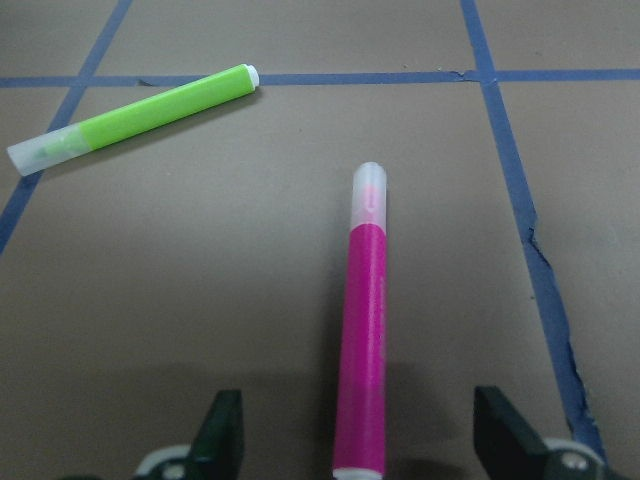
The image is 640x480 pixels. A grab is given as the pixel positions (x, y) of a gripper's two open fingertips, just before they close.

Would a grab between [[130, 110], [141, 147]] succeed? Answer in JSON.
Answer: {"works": true}

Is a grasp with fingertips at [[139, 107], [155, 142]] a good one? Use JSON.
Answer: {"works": true}

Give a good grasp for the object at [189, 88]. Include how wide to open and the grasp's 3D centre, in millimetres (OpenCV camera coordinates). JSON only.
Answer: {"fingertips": [[82, 117], [98, 175]], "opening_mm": 49, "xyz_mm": [-121, -50, 243]}

